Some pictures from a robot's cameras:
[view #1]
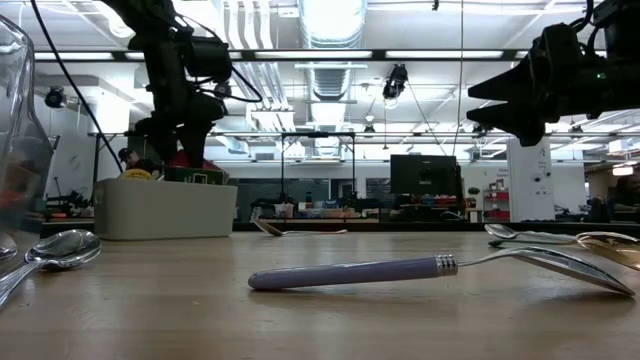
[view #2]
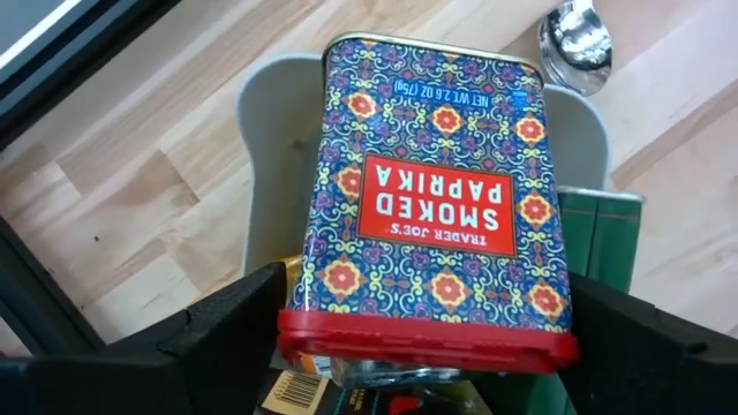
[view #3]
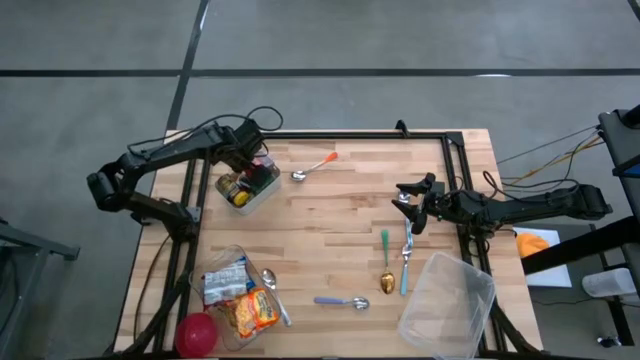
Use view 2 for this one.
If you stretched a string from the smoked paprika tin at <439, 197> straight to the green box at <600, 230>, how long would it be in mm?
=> 57 mm.
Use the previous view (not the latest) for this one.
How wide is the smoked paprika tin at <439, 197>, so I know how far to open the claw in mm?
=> 58 mm.
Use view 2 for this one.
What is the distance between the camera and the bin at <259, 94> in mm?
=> 142 mm.
